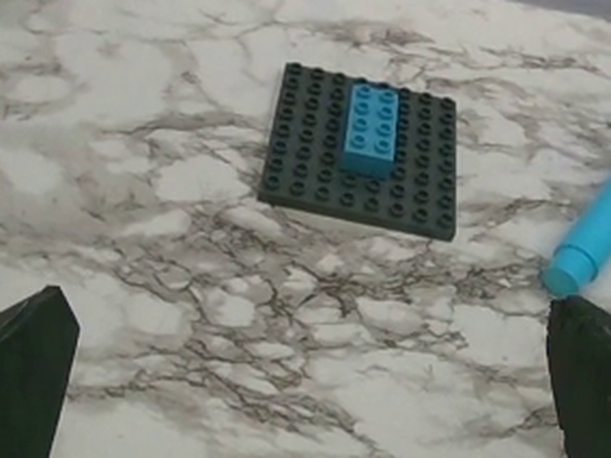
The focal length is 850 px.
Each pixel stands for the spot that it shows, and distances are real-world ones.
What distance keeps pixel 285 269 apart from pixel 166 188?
92 millimetres

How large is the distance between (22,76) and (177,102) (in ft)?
0.337

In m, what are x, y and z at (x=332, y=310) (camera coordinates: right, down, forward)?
(0.016, 0.047, 0.491)

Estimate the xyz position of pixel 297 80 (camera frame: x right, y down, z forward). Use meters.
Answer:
(-0.005, -0.105, 0.594)

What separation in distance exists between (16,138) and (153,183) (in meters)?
0.090

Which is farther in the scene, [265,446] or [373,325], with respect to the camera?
[373,325]

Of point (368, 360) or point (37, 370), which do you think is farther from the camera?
point (368, 360)

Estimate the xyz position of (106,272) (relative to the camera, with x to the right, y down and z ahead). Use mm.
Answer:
(-112, 24, 482)

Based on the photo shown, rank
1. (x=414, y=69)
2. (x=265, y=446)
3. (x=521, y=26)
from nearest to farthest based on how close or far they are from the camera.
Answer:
(x=265, y=446) → (x=414, y=69) → (x=521, y=26)

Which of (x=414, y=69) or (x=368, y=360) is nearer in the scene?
(x=368, y=360)

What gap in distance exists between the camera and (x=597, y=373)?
120mm

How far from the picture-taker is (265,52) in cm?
62.3

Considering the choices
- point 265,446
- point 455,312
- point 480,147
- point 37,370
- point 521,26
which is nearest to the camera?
point 37,370

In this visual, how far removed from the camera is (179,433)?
1.409 feet

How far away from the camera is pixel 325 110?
22.88 inches

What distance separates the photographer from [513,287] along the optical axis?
527 millimetres

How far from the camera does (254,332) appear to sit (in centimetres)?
47.4

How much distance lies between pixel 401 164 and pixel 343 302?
0.116m

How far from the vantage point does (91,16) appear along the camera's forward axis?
2.012 ft

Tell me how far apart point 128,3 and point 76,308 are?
269 millimetres

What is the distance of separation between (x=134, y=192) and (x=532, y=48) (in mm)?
361

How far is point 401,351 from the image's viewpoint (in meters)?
0.482

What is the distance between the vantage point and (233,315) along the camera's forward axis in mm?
478
